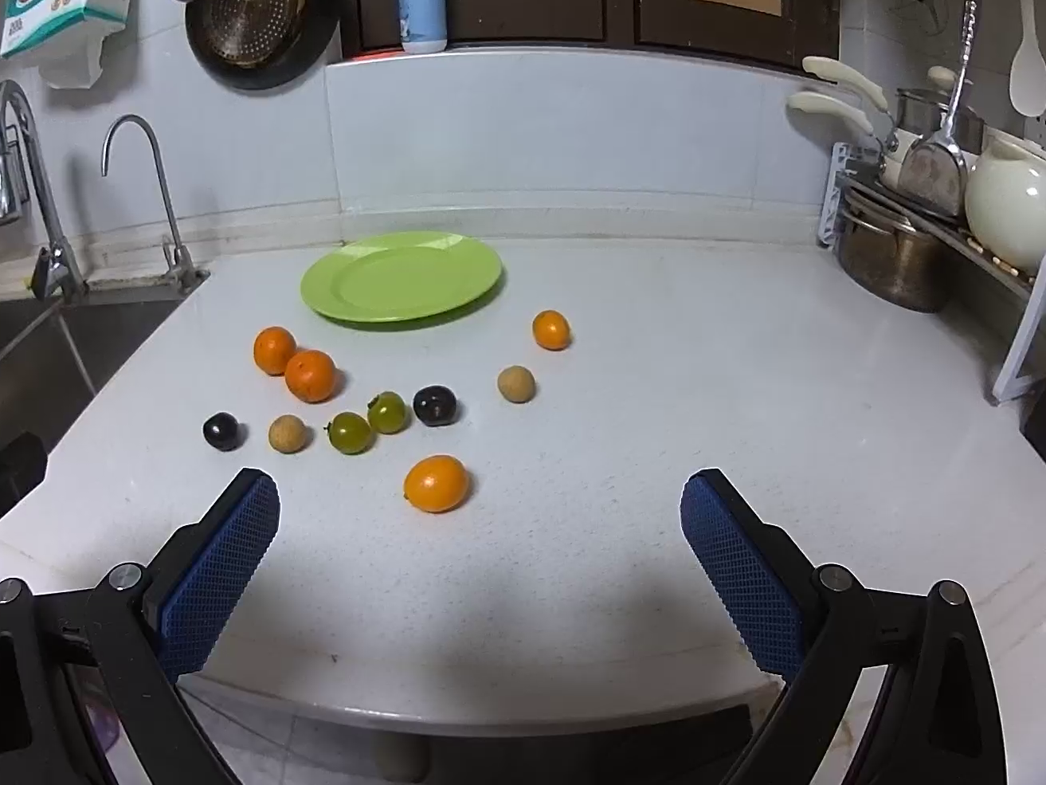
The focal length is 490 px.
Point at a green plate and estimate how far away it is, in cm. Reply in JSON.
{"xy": [403, 276], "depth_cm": 54.3}
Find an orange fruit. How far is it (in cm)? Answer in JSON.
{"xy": [434, 484], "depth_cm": 26.7}
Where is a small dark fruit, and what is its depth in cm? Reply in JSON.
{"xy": [434, 405], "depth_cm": 33.2}
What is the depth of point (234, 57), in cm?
49.4
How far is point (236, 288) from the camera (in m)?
0.556
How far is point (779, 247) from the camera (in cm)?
61.1
